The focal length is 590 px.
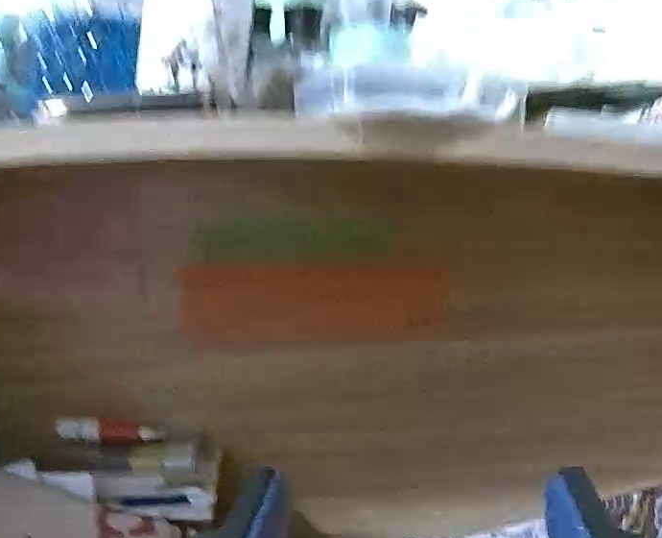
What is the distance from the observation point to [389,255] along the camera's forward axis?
1.470ft

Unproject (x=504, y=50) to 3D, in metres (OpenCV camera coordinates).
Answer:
(0.072, -0.097, 0.237)

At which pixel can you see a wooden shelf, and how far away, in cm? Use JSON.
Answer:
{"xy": [322, 138], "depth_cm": 21.9}

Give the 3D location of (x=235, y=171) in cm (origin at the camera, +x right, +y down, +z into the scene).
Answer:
(-7.1, -7.2, 42.9)

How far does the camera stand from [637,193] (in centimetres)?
46.1

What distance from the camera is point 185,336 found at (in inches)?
17.24

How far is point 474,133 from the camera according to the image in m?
0.223

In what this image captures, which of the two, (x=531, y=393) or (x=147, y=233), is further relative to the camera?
(x=531, y=393)

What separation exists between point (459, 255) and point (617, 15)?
23.7 cm

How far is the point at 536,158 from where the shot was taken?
0.232 meters

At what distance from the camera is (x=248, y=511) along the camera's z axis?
0.101m

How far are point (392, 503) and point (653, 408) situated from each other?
265mm

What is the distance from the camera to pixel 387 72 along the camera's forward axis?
0.210 metres

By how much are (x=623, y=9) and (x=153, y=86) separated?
0.377m

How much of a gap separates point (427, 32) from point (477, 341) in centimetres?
28.4

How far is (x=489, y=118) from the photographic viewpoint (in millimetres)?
222

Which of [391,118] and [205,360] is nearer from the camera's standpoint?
[391,118]
